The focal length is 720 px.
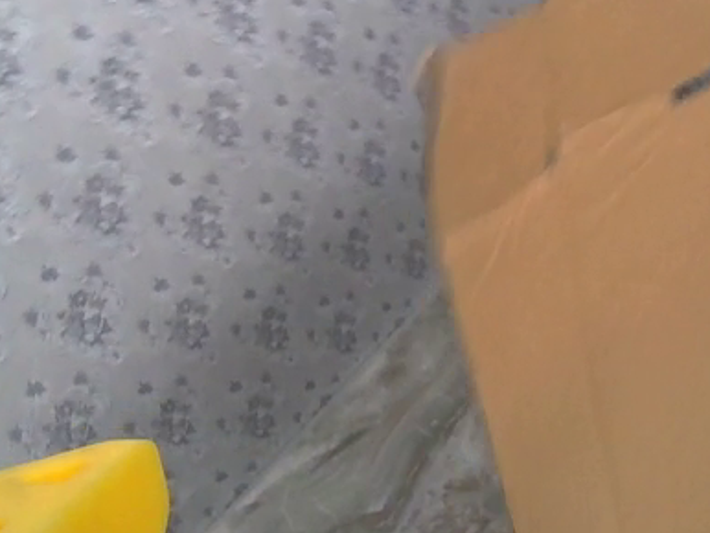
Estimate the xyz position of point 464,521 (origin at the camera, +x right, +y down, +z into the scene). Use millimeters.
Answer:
(87, 200, 577)

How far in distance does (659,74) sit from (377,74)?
0.522 m

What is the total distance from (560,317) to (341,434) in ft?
1.695

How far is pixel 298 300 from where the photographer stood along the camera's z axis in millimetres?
701

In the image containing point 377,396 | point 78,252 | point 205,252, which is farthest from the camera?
point 377,396

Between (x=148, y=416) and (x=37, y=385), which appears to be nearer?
(x=37, y=385)

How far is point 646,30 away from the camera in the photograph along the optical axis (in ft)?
0.606

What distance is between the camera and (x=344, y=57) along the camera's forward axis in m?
0.664

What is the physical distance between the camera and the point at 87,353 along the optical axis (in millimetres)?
583

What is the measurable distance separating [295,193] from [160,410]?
218 mm

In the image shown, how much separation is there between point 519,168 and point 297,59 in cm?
49.0

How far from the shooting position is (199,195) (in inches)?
23.97

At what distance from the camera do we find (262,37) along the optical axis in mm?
607

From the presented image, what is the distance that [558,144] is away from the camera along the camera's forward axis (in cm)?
18.3

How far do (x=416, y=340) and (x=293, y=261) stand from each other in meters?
0.157

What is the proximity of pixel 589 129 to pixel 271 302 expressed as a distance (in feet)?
1.696

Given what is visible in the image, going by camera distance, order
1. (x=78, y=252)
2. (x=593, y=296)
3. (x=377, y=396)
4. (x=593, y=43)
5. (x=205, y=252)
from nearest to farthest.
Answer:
(x=593, y=43), (x=593, y=296), (x=78, y=252), (x=205, y=252), (x=377, y=396)

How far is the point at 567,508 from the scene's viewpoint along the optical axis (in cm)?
22.8

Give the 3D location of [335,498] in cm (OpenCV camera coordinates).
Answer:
(-1.5, 20.0, 64.3)

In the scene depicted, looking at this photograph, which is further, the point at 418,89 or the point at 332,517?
the point at 418,89

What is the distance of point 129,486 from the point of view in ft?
0.295

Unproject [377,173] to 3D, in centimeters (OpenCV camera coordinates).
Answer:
(2.4, -9.4, 72.6)

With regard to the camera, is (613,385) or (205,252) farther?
(205,252)
